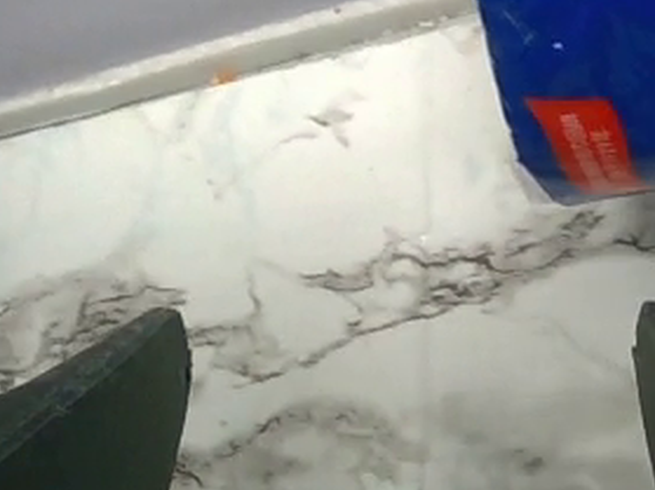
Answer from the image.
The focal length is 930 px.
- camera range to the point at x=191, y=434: 0.257 m
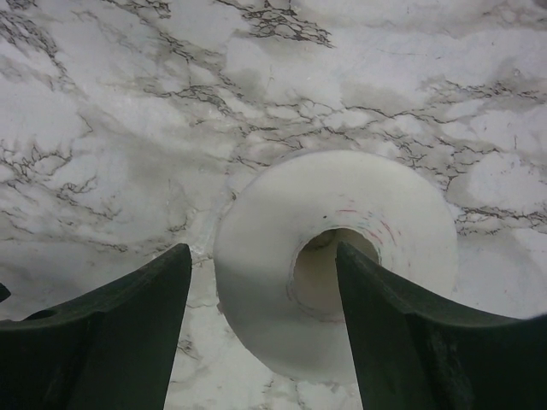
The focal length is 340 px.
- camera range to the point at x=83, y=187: 0.261 m
